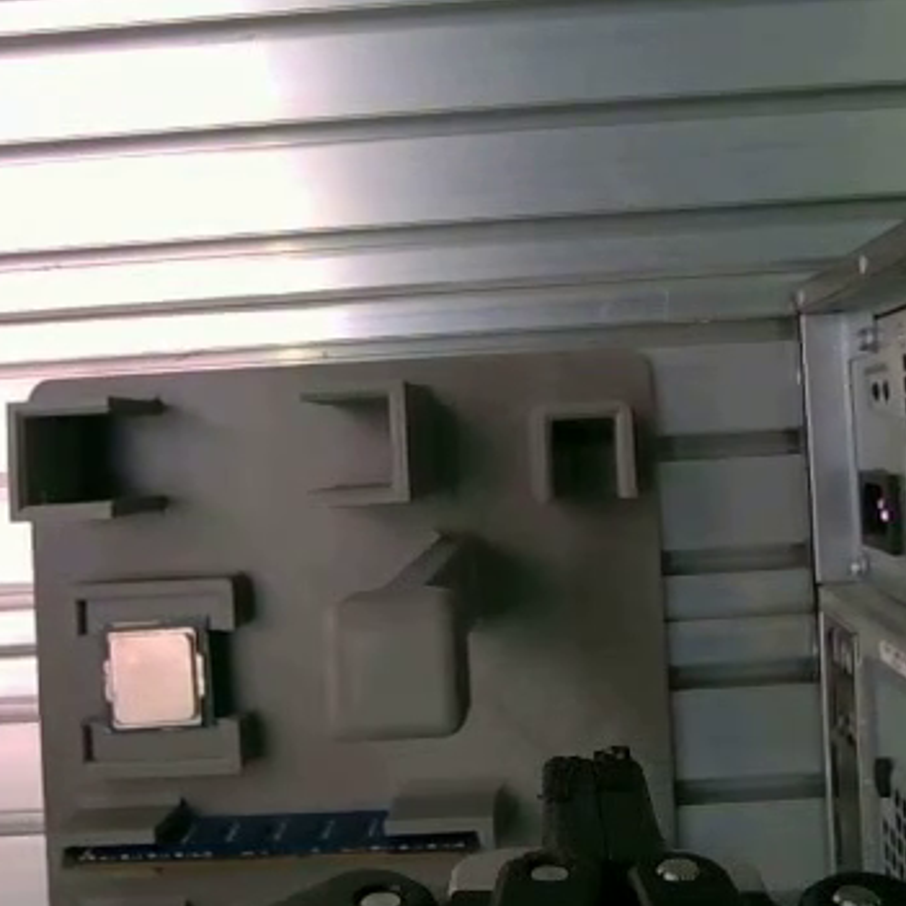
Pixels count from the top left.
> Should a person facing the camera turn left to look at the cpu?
no
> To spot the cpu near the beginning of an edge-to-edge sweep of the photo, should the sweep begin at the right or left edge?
left
